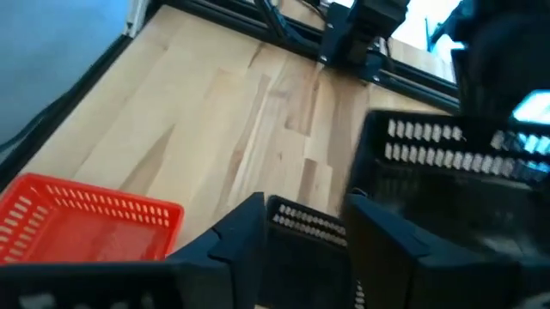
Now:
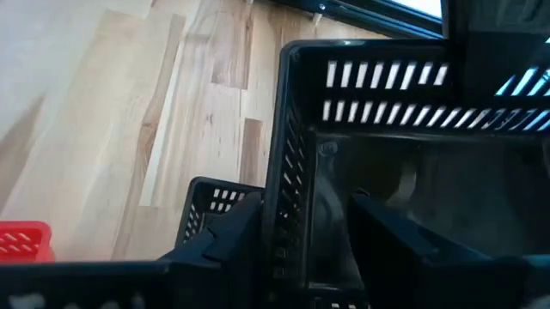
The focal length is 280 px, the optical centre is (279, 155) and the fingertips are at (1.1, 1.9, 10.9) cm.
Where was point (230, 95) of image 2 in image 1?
[297, 139]
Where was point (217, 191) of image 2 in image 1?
[283, 207]
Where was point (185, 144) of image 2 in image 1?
[260, 171]
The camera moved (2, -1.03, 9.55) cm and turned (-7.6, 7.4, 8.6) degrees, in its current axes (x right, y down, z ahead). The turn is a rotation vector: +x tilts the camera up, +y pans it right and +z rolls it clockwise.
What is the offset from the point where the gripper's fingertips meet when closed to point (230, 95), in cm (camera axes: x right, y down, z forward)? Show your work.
Same point in image 1: (297, 139)
Lens distortion: small
Without the rotation = (297, 139) rotated by (7.6, -7.4, -8.6) degrees = (255, 101)
Disparity in x = 255 - 230 = 25 px
Pixels from centre = 255 - 279 = -24 px
Depth = (focal length × move right - pixels from centre × move ahead) / disparity = (280 × 2 - (-24) × 9.55) / 25 = (560 - (-229.2)) / 25 = 789.2 / 25 = 31.6 cm
Right of the camera = (x - centre x) × depth / focal length = (230 - 279) × 31.6 / 280 = -5.5 cm
Down from the camera = (y - centre y) × depth / focal length = (95 - 155) × 31.6 / 280 = -6.8 cm
Offset = (right, down, depth) - fingertips = (-5.5, -6.8, 31.6) - (1.1, 1.9, 10.9) = (-6.6, -8.7, 20.7) cm
Between the fingers? no
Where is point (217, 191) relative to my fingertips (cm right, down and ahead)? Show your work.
Same point in image 1: (283, 207)
Lens distortion: small
Without the rotation = (283, 207) rotated by (7.6, -7.4, -8.6) degrees = (252, 171)
Disparity in x = 252 - 217 = 35 px
Pixels from centre = 252 - 279 = -27 px
Depth = (focal length × move right - pixels from centre × move ahead) / disparity = (280 × 2 - (-27) × 9.55) / 35 = (560 - (-257.85)) / 35 = 817.85 / 35 = 23.4 cm
Right of the camera = (x - centre x) × depth / focal length = (217 - 279) × 23.4 / 280 = -5.2 cm
Down from the camera = (y - centre y) × depth / focal length = (191 - 155) × 23.4 / 280 = 3.0 cm
Offset = (right, down, depth) - fingertips = (-5.2, 3.0, 23.4) - (1.1, 1.9, 10.9) = (-6.3, 1.1, 12.5) cm
Between the fingers? no
